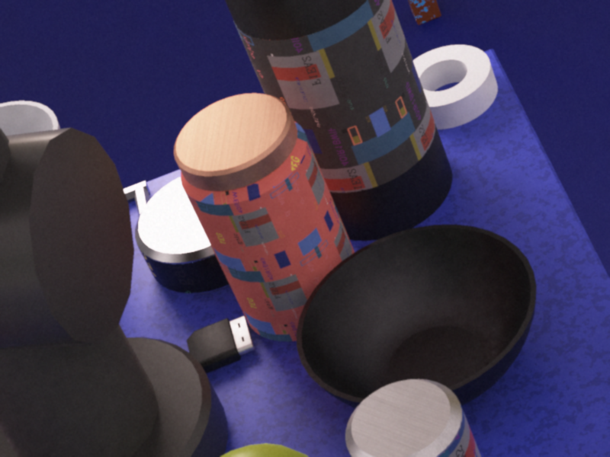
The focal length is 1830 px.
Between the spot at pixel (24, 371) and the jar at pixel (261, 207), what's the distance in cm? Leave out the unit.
15.7
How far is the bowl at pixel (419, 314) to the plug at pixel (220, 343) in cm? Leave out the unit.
11.9
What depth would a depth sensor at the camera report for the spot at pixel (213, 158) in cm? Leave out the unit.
98.4
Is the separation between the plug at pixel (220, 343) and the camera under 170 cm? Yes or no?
yes
